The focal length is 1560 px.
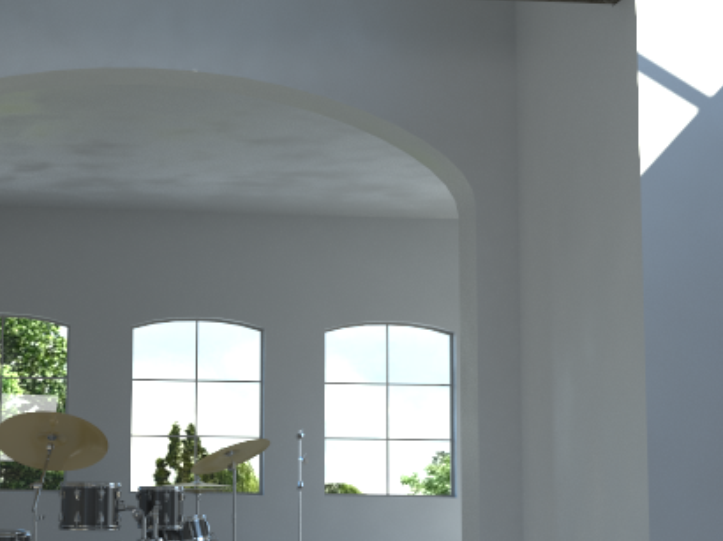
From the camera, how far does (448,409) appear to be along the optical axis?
11455 mm

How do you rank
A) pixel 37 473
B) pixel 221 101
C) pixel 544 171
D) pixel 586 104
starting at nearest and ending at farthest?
1. pixel 586 104
2. pixel 544 171
3. pixel 221 101
4. pixel 37 473

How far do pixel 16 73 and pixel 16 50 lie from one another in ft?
0.30

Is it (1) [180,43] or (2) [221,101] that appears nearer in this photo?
(1) [180,43]

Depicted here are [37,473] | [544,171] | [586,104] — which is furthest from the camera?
[37,473]

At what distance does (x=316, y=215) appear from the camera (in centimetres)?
1134

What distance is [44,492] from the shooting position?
10790mm

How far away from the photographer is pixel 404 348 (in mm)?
11451

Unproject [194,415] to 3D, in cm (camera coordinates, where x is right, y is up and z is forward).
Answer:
(-119, -103, 1108)

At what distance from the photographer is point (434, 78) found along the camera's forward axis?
620cm

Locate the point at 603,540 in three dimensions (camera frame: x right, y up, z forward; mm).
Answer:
(777, -874, 5179)

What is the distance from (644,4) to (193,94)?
10.6 feet

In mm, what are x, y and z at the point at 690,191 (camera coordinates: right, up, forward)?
(1005, 244, 4972)

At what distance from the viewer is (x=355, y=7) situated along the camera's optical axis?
6177 mm

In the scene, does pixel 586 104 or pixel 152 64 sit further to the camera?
pixel 152 64

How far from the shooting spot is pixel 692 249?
495 centimetres

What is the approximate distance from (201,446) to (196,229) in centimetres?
155

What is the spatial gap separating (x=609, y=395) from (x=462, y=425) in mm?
1198

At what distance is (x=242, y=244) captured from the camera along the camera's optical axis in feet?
36.8

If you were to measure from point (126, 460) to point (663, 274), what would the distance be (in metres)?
6.59

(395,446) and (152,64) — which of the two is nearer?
(152,64)

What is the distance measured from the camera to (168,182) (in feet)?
33.0

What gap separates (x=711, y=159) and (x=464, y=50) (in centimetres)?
151
